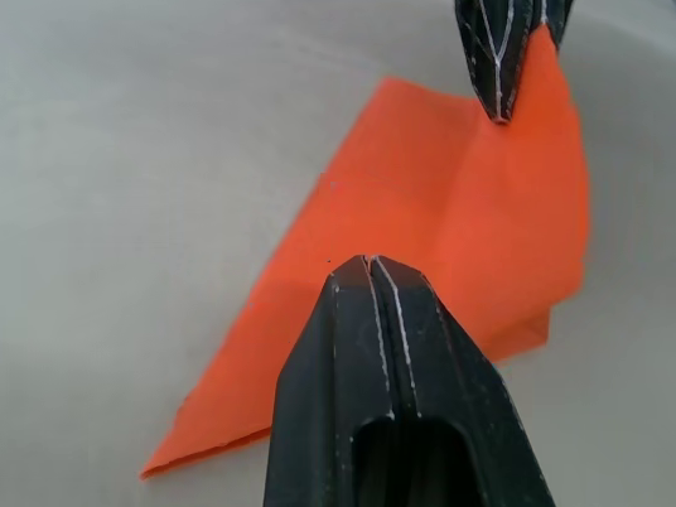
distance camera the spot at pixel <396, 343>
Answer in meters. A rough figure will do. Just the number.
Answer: 0.07
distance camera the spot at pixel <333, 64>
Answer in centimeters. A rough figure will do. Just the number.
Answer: 20
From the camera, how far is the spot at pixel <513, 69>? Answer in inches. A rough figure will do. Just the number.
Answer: 6
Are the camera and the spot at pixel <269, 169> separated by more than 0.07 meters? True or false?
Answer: True.
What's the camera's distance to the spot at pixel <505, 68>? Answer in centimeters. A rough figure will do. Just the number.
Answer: 15
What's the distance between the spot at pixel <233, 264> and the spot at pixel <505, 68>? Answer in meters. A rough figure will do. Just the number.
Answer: 0.10
